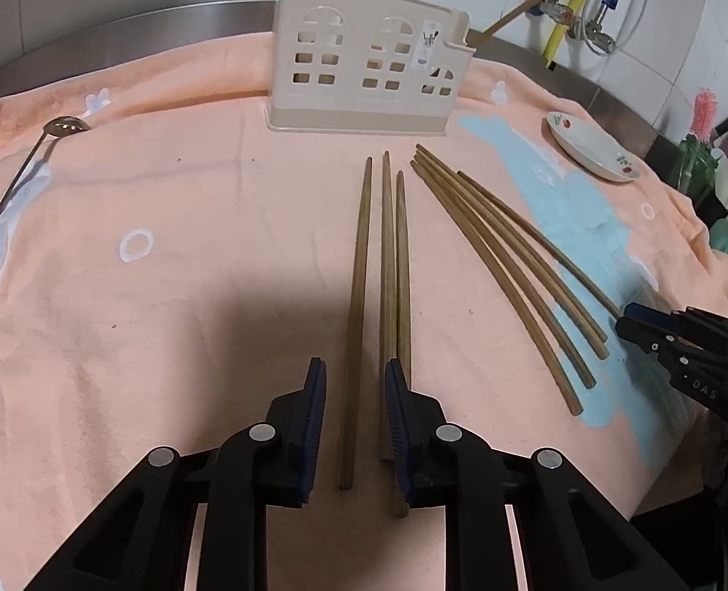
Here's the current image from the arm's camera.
Prompt: Compare the spot at pixel [371, 283] with the spot at pixel [297, 526]: which one is closer to the camera?
Response: The spot at pixel [297, 526]

Prompt: Measure how much further back the spot at pixel [342, 214] is relative to the spot at pixel [445, 433]. Measure in inches. Roughly is fine.
Response: 6 in

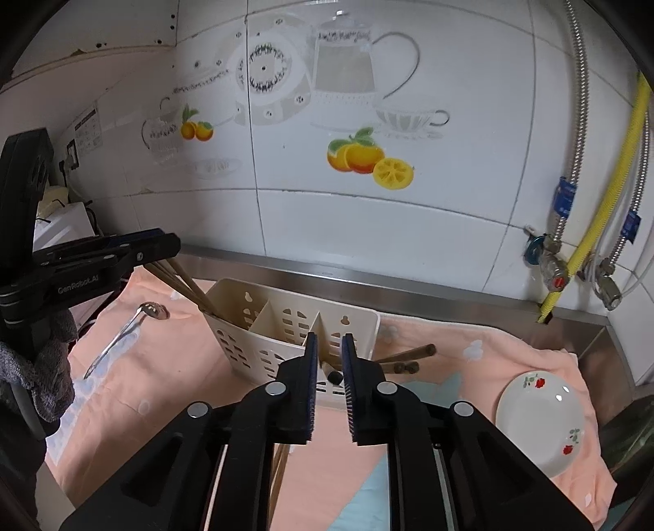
Prompt: Compare the spot at pixel [234, 121] with the spot at pixel [436, 318]: which one is closer to the camera?
Response: The spot at pixel [234, 121]

Prompt: Measure how much further back the spot at pixel [287, 266] is relative to the spot at pixel [318, 487]. Measure in inches. Roughly is fine.
Response: 6 in

